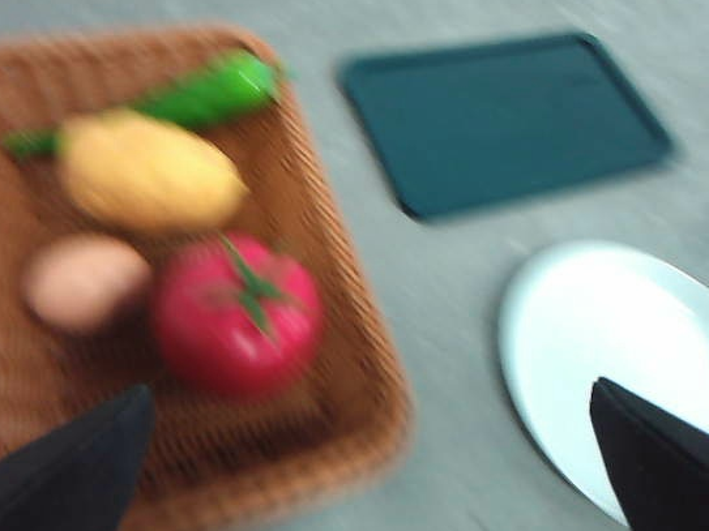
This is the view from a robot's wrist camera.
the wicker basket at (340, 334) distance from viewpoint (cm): 32.4
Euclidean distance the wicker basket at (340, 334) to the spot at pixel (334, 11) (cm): 33.2
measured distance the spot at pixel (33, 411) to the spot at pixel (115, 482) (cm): 22.2
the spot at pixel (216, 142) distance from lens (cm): 41.0
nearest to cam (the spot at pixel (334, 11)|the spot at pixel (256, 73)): spot at pixel (256, 73)
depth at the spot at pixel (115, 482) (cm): 10.9
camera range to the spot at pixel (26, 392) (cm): 29.9
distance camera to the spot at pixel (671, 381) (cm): 39.3
